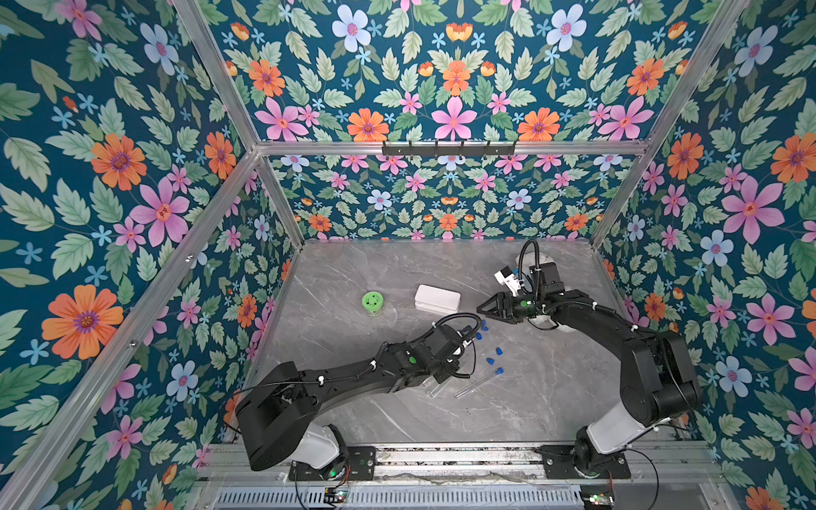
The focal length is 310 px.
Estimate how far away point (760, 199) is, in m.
0.650
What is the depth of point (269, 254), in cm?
107.5
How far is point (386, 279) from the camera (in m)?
1.117
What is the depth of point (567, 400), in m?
0.855
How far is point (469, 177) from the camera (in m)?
1.051
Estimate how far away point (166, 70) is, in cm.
66.5
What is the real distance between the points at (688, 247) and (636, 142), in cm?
35.0
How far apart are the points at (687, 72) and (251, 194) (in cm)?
125.4
